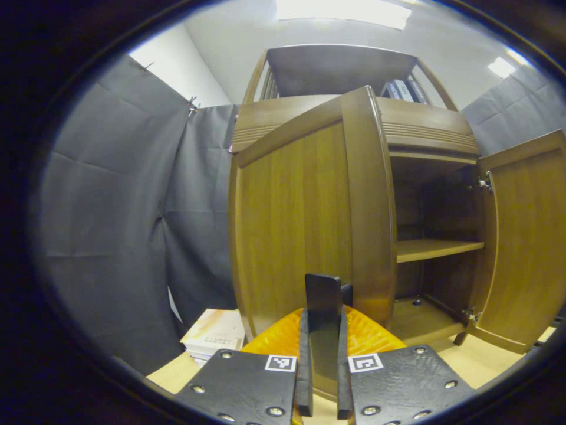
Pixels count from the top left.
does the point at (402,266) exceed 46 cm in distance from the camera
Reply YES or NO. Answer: YES
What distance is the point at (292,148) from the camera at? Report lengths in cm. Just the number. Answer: 20.2
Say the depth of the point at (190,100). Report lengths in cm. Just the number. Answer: 114.1
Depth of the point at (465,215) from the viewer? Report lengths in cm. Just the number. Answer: 34.6
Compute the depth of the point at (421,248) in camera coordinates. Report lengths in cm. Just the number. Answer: 35.9
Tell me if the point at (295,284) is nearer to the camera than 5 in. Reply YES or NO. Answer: NO
